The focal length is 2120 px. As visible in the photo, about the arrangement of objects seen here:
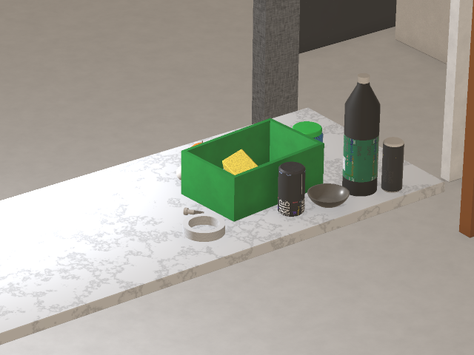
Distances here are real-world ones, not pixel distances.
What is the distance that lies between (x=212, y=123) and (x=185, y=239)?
239.5cm

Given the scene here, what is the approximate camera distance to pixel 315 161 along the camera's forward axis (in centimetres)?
530.5

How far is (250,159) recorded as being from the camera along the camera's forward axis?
5.245 meters

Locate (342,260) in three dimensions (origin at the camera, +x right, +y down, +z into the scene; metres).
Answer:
(0.327, 0.258, 6.566)

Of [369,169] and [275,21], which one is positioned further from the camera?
[275,21]

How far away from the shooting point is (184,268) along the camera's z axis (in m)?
4.964

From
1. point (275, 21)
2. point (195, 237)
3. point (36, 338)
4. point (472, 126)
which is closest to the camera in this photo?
point (195, 237)

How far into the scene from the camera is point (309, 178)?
17.420 feet

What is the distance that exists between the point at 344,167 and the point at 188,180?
1.286 feet

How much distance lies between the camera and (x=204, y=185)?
5.226 m

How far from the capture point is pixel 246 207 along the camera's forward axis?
5.190 metres

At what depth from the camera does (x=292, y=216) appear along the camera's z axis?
17.066 ft

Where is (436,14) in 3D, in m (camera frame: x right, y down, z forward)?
(0.745, -0.610, 7.924)

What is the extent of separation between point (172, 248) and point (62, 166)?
2.148 metres

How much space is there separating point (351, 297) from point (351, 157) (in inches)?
45.92

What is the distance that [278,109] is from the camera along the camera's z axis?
283.73 inches
